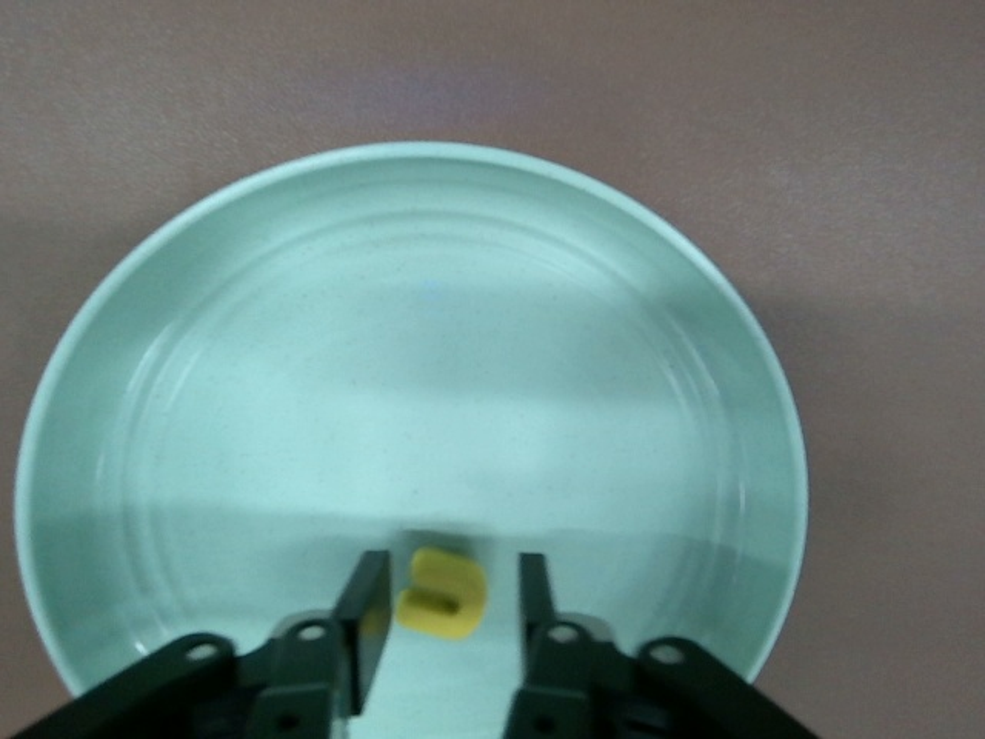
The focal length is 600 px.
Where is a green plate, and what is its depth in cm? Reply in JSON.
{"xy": [186, 387], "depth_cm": 15.4}
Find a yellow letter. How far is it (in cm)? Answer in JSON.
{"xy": [442, 591], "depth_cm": 16.6}
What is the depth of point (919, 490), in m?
0.189
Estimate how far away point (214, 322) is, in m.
0.150
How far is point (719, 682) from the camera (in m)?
0.101
